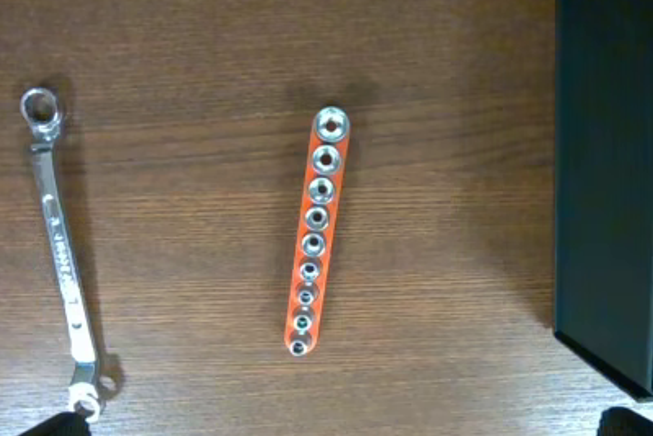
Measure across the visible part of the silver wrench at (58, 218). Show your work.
Real size ≈ 16.9 cm
Edges: (38, 89), (91, 419)
Size in pixels = √((91 − 38)² + (419 − 89)²) = 334 px
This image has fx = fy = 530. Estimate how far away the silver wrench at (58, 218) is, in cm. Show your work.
Distance from the camera = focal length × real size ÷ size in pixels = 530 × 16.9 ÷ 334 = 26.8 cm
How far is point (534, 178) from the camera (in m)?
0.265
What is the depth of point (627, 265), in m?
0.201
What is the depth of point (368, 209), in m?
0.266
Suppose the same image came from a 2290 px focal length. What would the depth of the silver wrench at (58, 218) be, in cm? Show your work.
Distance from the camera = focal length × real size ÷ size in pixels = 2290 × 16.9 ÷ 334 = 115.9 cm
